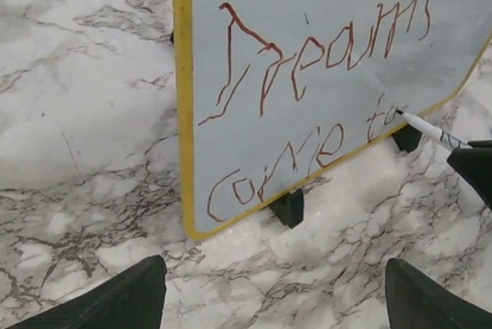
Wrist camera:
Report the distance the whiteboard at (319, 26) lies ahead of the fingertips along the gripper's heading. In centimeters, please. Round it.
approx. 13 centimeters
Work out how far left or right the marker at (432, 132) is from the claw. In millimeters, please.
110 millimeters right
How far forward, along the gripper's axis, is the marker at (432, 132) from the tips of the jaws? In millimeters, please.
approx. 189 millimeters
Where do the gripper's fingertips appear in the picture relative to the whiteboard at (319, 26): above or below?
below
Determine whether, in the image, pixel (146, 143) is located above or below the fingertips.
above
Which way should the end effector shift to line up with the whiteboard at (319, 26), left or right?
right
